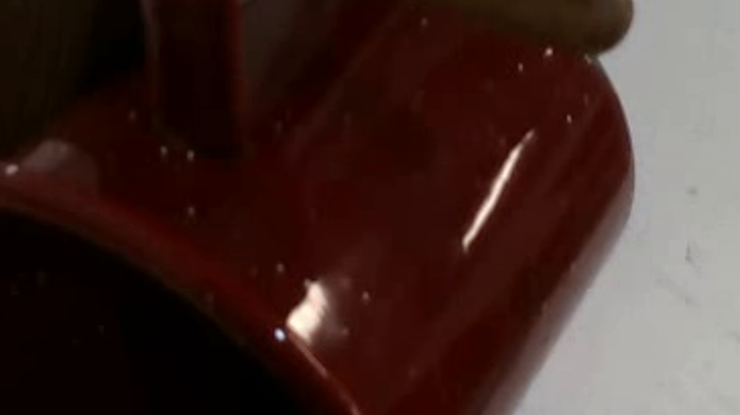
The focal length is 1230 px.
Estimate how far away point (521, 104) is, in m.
0.186
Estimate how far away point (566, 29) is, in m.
0.137
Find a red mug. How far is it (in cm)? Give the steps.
Pixel: (334, 220)
Edge pixels: (120, 80), (505, 412)
Span in pixels = sqrt((505 - 120)^2 + (412 - 80)^2) = 508 px
Real span ≈ 7.3 cm
Depth = focal length * real span / span in pixels = 1230 * 7.3 / 508 = 17.7 cm
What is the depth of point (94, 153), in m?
0.160
